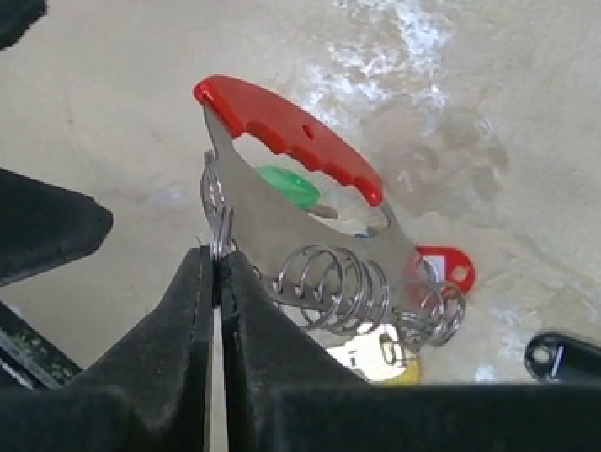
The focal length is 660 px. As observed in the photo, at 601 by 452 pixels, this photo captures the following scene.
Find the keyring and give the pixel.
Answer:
(595,365)

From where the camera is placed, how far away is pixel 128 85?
35.1 centimetres

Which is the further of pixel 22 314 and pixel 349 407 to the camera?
pixel 22 314

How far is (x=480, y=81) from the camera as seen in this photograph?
0.910ft

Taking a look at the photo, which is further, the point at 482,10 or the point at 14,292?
the point at 14,292

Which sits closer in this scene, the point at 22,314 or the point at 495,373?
the point at 495,373

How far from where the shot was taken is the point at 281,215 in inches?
7.26

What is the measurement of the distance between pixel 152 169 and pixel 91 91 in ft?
0.202

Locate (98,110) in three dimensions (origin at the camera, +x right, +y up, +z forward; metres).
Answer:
(-0.114, 0.065, 0.361)

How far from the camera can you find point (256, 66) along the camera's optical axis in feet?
1.045

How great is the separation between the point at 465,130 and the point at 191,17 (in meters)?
0.150

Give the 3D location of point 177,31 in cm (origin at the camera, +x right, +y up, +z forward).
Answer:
(-6.4, 10.1, 33.6)

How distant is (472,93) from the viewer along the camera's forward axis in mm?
279

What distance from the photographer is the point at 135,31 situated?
34.7 cm

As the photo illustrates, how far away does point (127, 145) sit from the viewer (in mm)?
354

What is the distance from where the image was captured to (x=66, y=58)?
0.368m

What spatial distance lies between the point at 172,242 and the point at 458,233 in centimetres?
14.7

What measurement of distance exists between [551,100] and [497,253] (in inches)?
2.54
